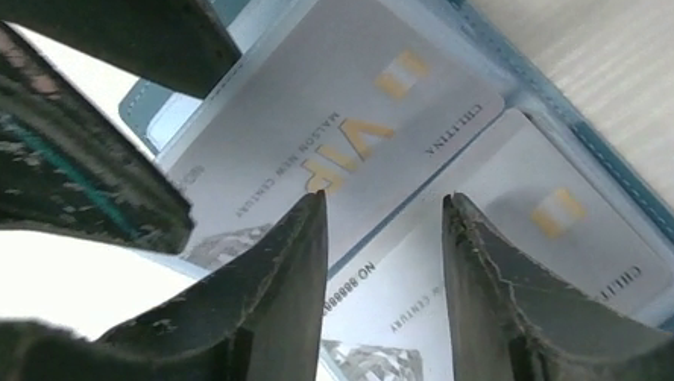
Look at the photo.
Depth comparison of the surface at [229, 349] and the surface at [668, 41]: the farther is the surface at [668, 41].
Of the surface at [635, 233] and the surface at [53, 286], the one nearer the lens is the surface at [635, 233].
From the camera's viewpoint, the closer of the surface at [196, 175] and the surface at [597, 55] is the surface at [597, 55].
From where the picture was taken, the surface at [448, 214] is about 0.14m away.
